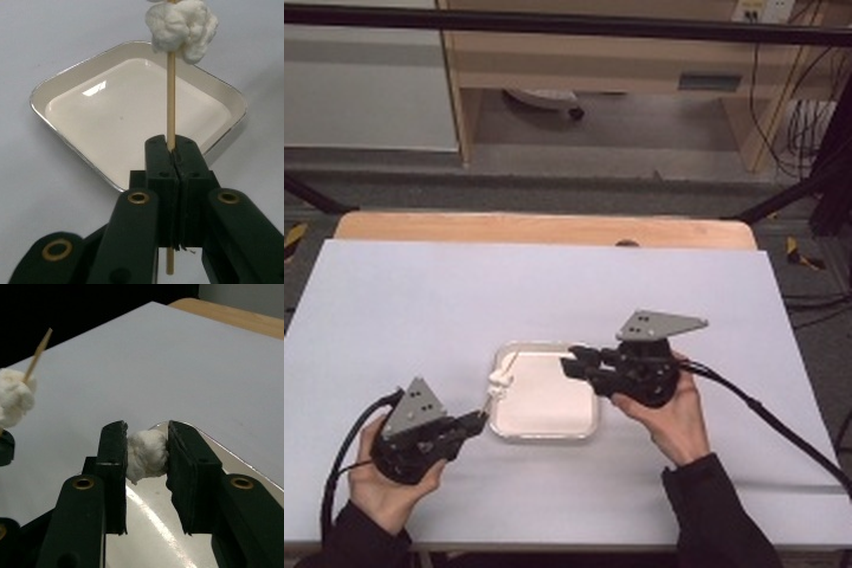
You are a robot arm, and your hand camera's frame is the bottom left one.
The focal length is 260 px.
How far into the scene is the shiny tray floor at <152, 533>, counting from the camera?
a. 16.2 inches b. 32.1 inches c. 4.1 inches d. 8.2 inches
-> d
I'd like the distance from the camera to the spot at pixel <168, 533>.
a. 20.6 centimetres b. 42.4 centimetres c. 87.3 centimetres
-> a
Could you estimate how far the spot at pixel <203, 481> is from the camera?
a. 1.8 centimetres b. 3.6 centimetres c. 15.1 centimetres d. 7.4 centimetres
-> d
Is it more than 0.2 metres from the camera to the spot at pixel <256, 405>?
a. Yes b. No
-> a
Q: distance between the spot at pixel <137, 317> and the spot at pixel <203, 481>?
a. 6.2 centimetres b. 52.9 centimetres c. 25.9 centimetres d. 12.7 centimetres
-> b
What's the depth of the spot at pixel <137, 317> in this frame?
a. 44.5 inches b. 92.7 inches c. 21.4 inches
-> c
